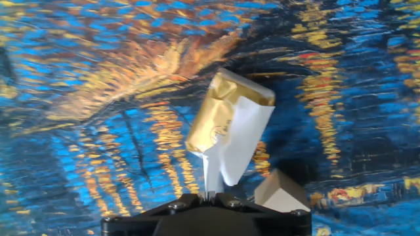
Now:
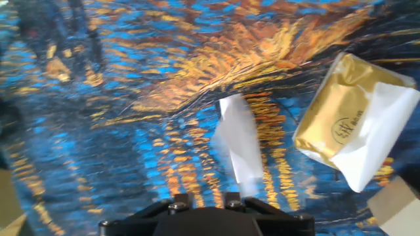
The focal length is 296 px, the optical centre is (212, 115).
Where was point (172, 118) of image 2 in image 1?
[84, 126]
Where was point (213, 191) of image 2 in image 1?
[128, 188]
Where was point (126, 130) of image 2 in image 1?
[43, 138]
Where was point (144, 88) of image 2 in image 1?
[55, 99]
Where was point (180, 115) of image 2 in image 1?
[92, 123]
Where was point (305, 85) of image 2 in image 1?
[196, 95]
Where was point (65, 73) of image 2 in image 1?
out of view
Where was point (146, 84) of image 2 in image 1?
[56, 95]
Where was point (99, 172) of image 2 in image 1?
[23, 177]
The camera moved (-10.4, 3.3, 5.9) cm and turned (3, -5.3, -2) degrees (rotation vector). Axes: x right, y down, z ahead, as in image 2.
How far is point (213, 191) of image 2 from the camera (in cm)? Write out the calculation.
In image 1: (128, 188)
Lens distortion: small
Without the rotation = (128, 188) rotated by (-3, 5.3, 2) degrees = (153, 200)
Disparity in x = 153 - 213 = -60 px
Pixels from centre = 153 - 212 = -59 px
Depth = (focal length * move right - pixels from centre * move ahead) / disparity = (296 * (-10.4) - (-59) * 5.9) / (-60) = (-3078.4 - (-348.1)) / (-60) = -2730.3 / (-60) = 45.5 cm
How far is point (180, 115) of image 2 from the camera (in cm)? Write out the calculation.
In image 1: (92, 123)
Lens distortion: small
Without the rotation = (92, 123) rotated by (-3, 5.3, 2) degrees = (122, 134)
Disparity in x = 122 - 180 = -58 px
Pixels from centre = 122 - 212 = -90 px
Depth = (focal length * move right - pixels from centre * move ahead) / disparity = (296 * (-10.4) - (-90) * 5.9) / (-58) = (-3078.4 - (-531)) / (-58) = -2547.4 / (-58) = 43.9 cm
